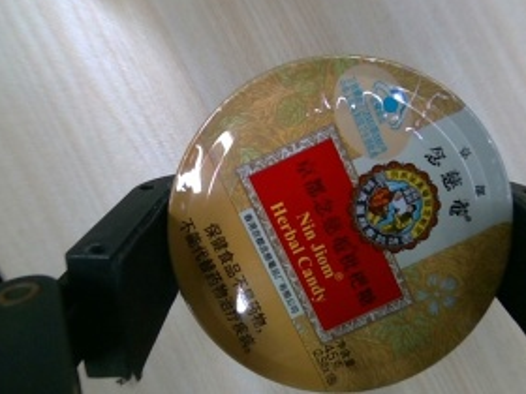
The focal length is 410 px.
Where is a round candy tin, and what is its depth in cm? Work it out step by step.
Location: (342, 201)
Edges: (170, 223), (510, 223)
Size in the image = 510 - 170 = 340 px
Actual size ~ 6.9 cm
Distance = focal length * actual size / size in the image = 410 * 6.9 / 340 = 8.3 cm
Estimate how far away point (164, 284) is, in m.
0.085
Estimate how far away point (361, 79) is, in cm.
7.8
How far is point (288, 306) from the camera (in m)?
0.082
